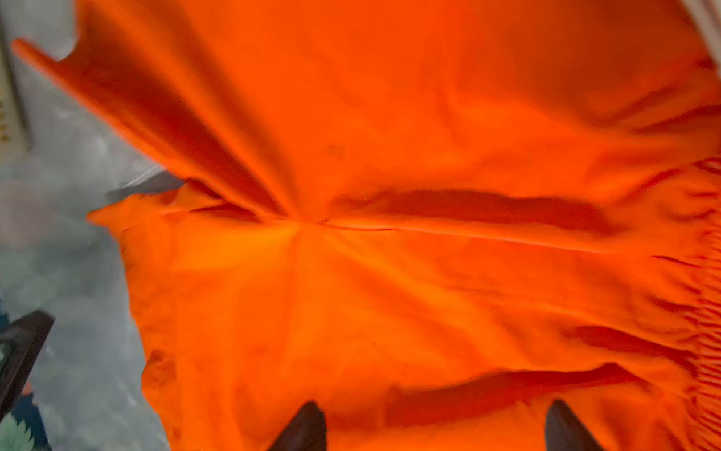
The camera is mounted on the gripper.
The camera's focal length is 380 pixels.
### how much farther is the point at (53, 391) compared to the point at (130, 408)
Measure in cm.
12.7

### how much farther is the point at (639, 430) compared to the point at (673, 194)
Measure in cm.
2.6

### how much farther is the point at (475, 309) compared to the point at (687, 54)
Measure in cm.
7.6

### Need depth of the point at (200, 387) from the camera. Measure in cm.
36.9

